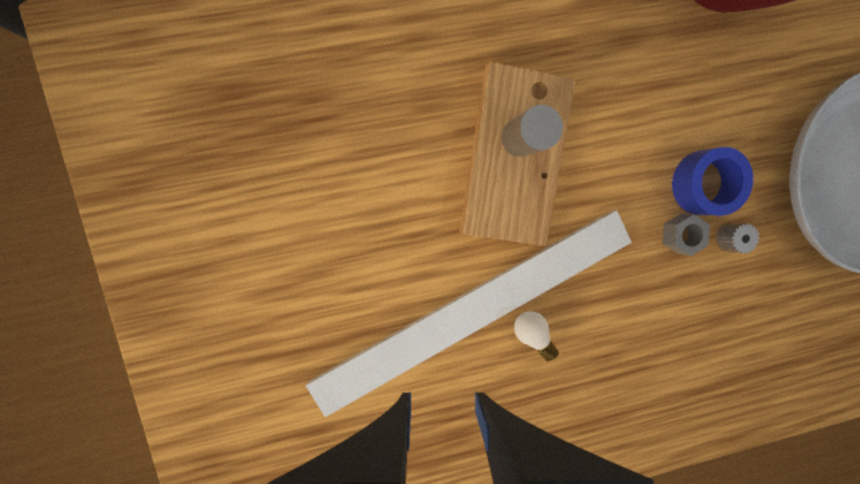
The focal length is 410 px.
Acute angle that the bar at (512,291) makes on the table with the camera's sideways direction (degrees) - 28°
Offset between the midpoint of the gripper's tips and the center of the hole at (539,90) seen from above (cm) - 17 cm
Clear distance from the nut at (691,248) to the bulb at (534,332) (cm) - 11 cm
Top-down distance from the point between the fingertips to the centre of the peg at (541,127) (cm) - 14 cm
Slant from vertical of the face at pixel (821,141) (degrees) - 90°
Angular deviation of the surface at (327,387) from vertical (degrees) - 90°
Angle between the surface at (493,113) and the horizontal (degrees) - 0°
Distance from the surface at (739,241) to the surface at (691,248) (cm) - 4 cm
